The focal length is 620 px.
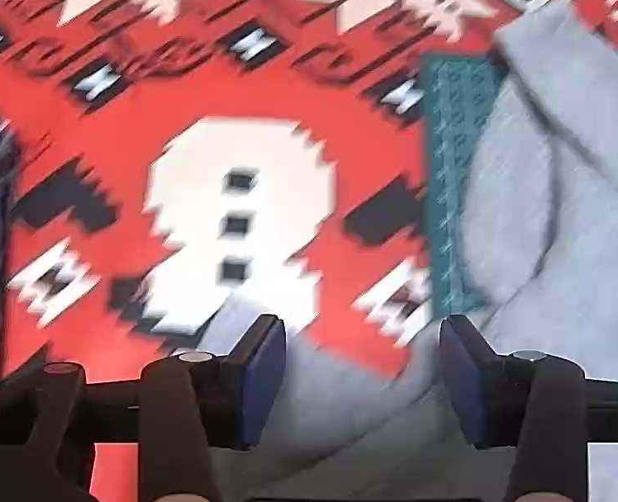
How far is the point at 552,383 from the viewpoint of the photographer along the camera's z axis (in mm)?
90

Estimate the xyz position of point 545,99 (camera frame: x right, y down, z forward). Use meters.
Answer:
(0.094, -0.059, 0.227)

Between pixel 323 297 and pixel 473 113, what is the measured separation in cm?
9.8

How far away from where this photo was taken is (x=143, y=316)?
21.0 cm

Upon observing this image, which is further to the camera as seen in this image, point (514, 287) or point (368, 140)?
point (368, 140)

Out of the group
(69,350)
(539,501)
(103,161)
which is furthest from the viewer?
(103,161)

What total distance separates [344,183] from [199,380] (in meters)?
0.140

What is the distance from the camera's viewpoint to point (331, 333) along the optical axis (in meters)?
0.211

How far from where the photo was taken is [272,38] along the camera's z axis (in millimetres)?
249

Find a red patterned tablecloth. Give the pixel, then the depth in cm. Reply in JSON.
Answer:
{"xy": [169, 73], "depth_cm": 24.2}

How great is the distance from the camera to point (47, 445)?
0.075m

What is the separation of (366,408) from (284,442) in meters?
0.029

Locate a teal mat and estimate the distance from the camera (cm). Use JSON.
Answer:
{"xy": [453, 139], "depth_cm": 23.6}

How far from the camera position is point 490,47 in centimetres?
25.3

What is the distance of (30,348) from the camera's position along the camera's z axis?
20.4 centimetres

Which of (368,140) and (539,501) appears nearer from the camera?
(539,501)

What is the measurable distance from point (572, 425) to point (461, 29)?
21.8cm

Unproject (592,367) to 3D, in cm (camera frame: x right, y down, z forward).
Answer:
(10.0, 4.4, 20.2)

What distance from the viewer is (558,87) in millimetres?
228
